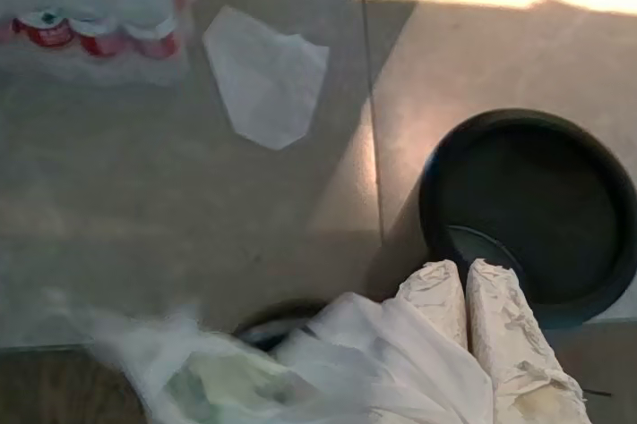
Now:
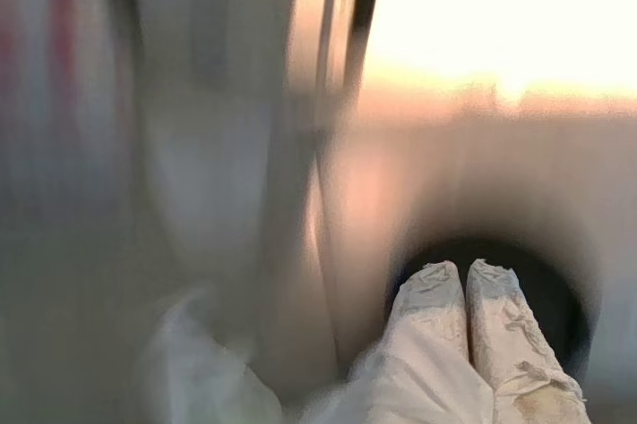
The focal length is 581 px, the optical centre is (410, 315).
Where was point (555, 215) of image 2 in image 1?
[618, 149]
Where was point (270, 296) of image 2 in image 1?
[317, 203]
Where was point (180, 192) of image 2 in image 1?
[237, 93]
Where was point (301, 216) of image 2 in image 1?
[355, 128]
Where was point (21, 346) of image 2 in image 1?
[74, 226]
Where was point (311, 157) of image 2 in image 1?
[370, 70]
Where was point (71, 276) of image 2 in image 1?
[126, 165]
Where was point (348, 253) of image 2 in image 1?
[400, 169]
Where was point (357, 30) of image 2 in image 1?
out of view
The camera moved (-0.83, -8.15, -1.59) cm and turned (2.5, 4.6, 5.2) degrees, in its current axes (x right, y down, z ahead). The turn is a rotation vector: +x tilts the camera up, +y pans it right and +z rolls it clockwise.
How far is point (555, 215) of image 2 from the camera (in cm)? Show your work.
Match in image 1: (618, 149)
Lens distortion: small
Corrected for the turn = (618, 149) rotated by (-2.5, -4.6, -5.2) degrees = (551, 164)
Disparity in y = 164 - 215 = -51 px
Pixels from centre = 164 - 315 = -151 px
Depth = (focal length * move down - pixels from centre * move ahead) / disparity = (581 * (-8.15) - (-151) * (-1.59)) / (-51) = (-4735.15 - 240.09) / (-51) = -4975.24 / (-51) = 97.6 cm
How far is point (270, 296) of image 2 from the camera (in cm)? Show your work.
Match in image 1: (317, 203)
Lens distortion: small
Corrected for the turn = (317, 203) rotated by (-2.5, -4.6, -5.2) degrees = (261, 238)
Disparity in y = 238 - 296 = -58 px
Pixels from centre = 238 - 315 = -77 px
Depth = (focal length * move down - pixels from centre * move ahead) / disparity = (581 * (-8.15) - (-77) * (-1.59)) / (-58) = (-4735.15 - 122.43) / (-58) = -4857.58 / (-58) = 83.8 cm
